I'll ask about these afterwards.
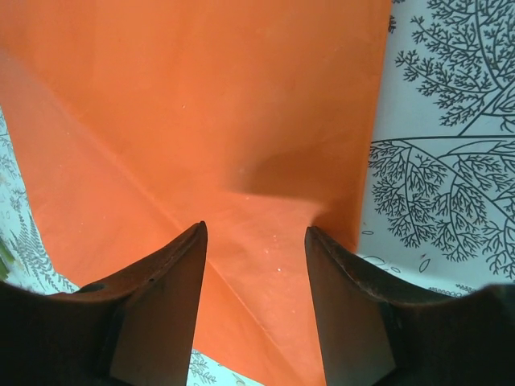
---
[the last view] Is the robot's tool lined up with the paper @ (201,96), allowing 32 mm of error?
Nope

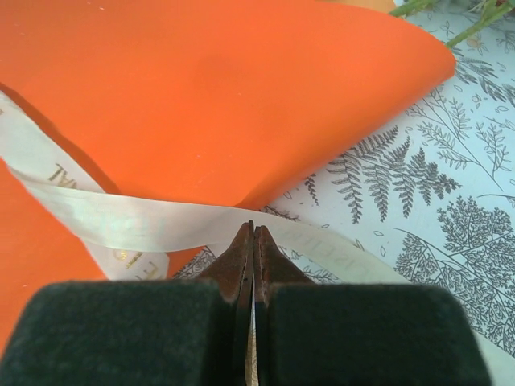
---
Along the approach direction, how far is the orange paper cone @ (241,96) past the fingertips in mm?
98 mm

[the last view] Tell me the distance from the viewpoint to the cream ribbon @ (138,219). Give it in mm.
152 mm

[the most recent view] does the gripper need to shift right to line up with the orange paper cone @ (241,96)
Nope

